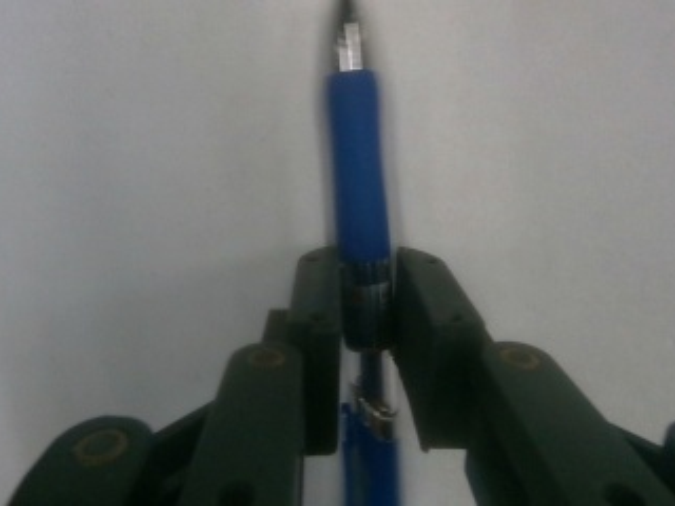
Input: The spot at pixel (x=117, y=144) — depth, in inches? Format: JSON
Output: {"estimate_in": 4.0}
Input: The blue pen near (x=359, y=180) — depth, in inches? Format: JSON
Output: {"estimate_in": 3.3}
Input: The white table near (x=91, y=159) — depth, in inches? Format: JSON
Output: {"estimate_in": 4.0}
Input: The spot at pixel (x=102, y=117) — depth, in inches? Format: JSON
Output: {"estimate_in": 3.9}
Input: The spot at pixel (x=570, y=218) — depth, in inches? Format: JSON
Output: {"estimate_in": 4.4}
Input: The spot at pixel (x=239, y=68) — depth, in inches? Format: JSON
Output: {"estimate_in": 3.9}
